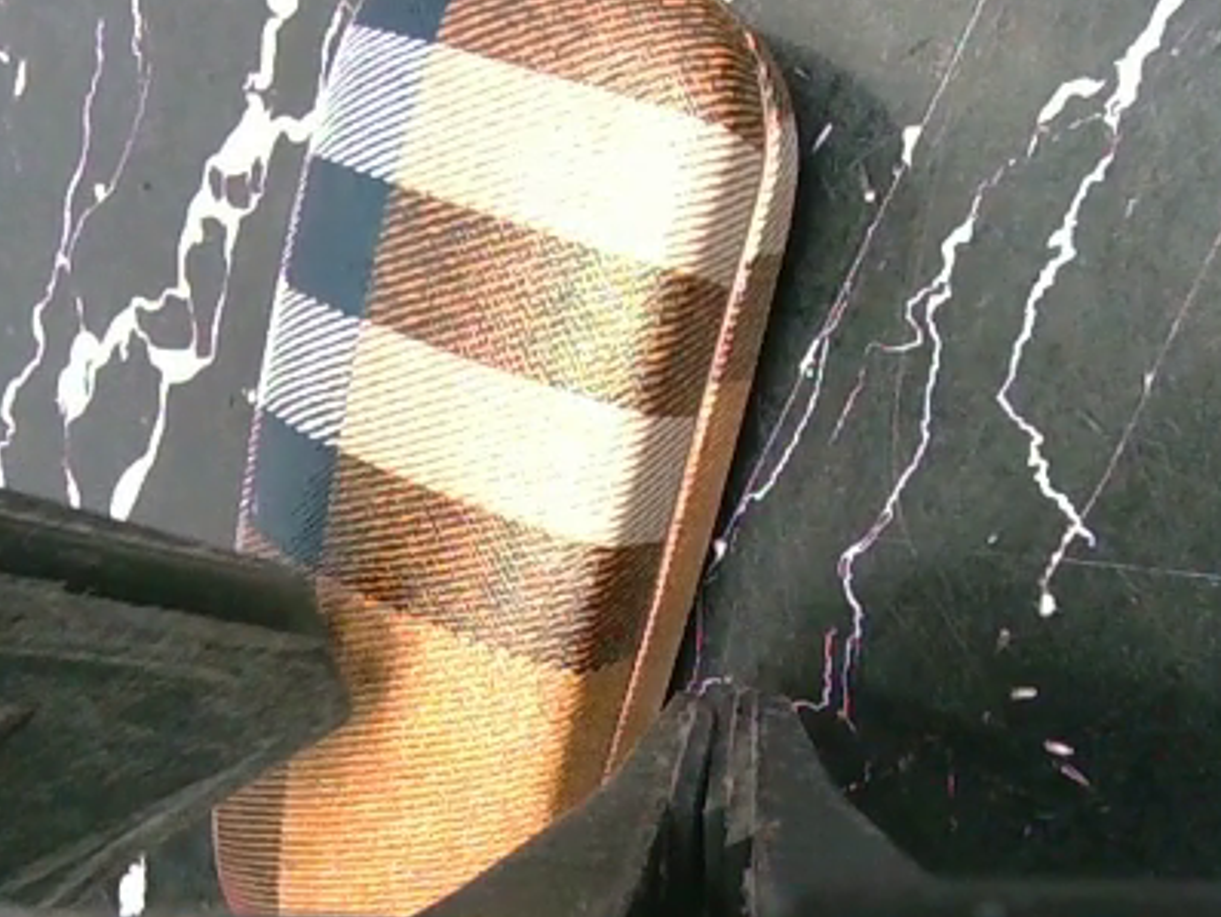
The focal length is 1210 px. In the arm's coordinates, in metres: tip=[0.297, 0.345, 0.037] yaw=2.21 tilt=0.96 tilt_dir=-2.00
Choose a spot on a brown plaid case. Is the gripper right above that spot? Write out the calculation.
Brown plaid case: pixel (541, 225)
Going straight down, the gripper lands at: (800, 689)
Gap right in the image: about -0.013 m
Gap up in the image: about 0.057 m
Image right, in the arm's axes = (cos(yaw), sin(yaw)) = (cos(2.21), sin(2.21)) = (-0.597, 0.803)
Image up, in the arm's axes = (-sin(yaw), cos(yaw)) = (-0.803, -0.597)
Move = gap right * image right + gap up * image up = -0.013 * (-0.597, 0.803) + 0.057 * (-0.803, -0.597) = (-0.038, -0.044) m
Goal = tip + move = (0.297, 0.345) + (-0.038, -0.044) = (0.259, 0.301) m
Length of the move = sqrt((-0.038)^2 + (-0.044)^2) = 0.058 m
Lined up (within 0.02 m)? 0.058 >= 0.02, so no
